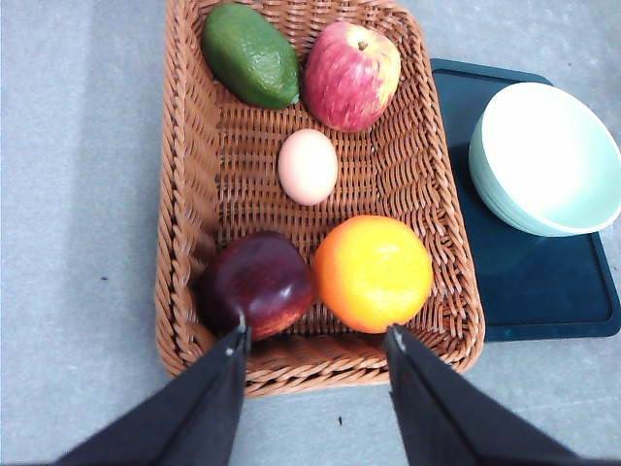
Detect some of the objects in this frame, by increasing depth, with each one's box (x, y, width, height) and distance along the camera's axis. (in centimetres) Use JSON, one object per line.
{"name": "red apple", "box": [197, 231, 119, 110], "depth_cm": 24.5}
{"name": "orange fruit", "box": [313, 216, 120, 117], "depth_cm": 26.5}
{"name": "egg", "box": [278, 129, 60, 77], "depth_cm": 30.6}
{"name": "red apple", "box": [303, 22, 98, 110], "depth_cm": 30.6}
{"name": "green avocado", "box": [202, 3, 98, 106], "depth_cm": 30.7}
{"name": "brown wicker basket", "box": [155, 0, 329, 396], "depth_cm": 32.1}
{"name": "dark blue tray", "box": [432, 59, 189, 282], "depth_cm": 38.0}
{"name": "light green bowl", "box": [470, 83, 151, 154], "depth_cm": 41.4}

